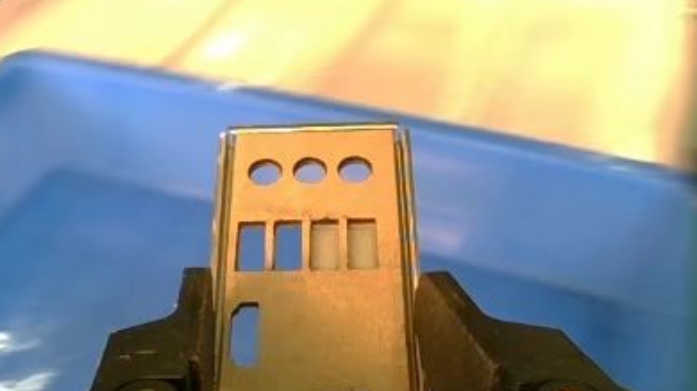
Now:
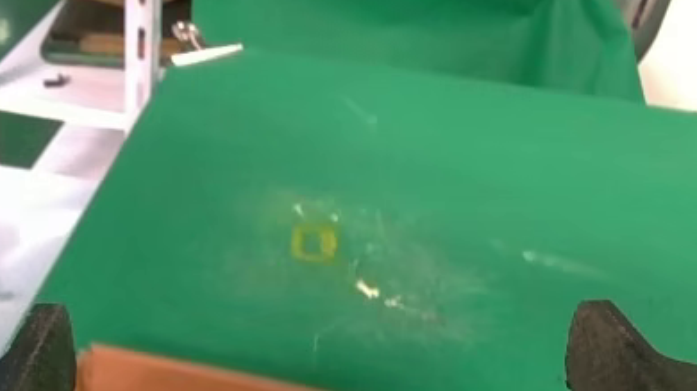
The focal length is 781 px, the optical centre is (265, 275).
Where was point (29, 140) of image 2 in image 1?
hidden
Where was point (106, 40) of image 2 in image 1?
hidden
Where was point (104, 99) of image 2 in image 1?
hidden
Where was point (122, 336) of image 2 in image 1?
out of view
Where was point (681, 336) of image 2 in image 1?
out of view
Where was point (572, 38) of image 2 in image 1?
out of view
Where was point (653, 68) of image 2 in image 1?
out of view
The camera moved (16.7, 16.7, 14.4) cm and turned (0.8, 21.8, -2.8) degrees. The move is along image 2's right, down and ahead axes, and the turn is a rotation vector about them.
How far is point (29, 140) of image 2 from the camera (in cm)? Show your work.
In image 1: hidden, so can't triangulate
Depth ≈ 207.2 cm
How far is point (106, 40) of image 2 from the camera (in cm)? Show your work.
In image 1: hidden, so can't triangulate
Depth ≈ 169.4 cm
